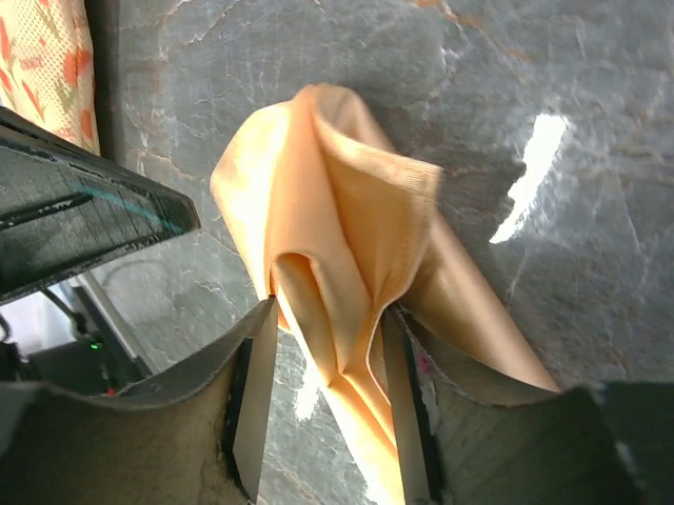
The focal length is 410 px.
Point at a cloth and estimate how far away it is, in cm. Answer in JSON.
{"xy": [340, 234], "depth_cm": 13.4}
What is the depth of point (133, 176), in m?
0.15
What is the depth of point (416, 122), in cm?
13.8
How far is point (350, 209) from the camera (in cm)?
13.3
